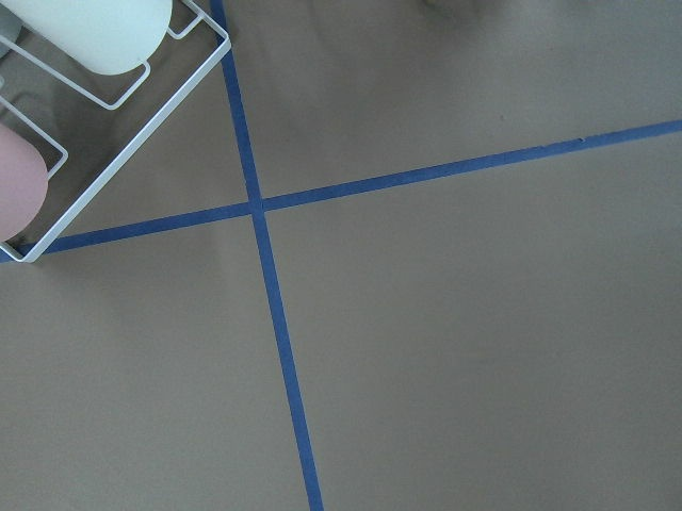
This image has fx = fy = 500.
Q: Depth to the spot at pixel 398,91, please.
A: 15.4 inches
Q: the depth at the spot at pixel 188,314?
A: 14.6 inches
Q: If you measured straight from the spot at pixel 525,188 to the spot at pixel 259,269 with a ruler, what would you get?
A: 8.6 inches
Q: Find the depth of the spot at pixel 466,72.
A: 15.6 inches
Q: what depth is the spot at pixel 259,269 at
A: 14.8 inches
